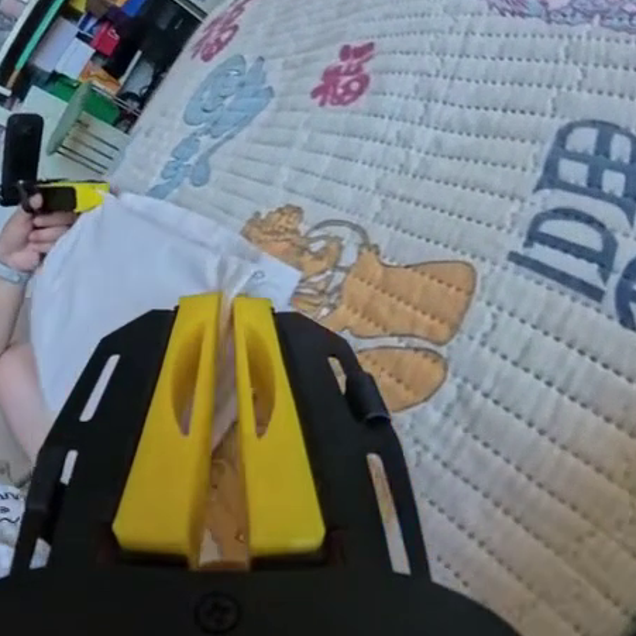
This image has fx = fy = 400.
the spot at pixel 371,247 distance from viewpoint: 0.186 metres
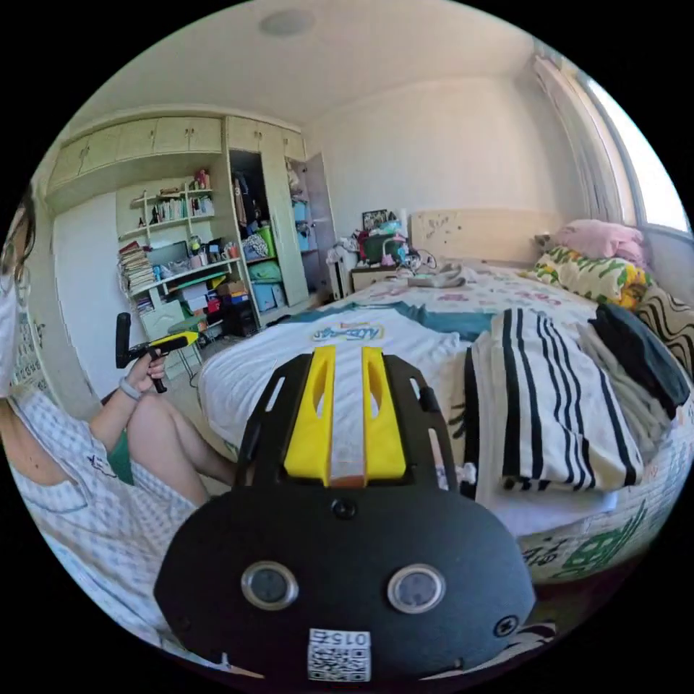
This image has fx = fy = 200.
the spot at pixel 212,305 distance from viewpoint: 2.102 metres
